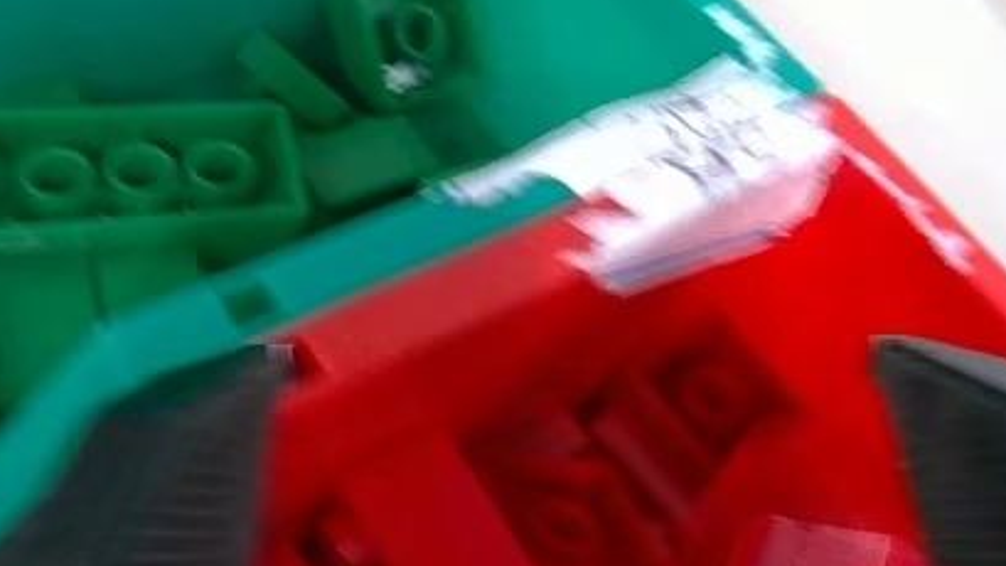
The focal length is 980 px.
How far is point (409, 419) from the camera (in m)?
0.148
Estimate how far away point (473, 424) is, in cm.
16.7
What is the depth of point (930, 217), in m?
0.181
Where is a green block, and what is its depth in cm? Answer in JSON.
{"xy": [269, 62], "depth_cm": 23.2}
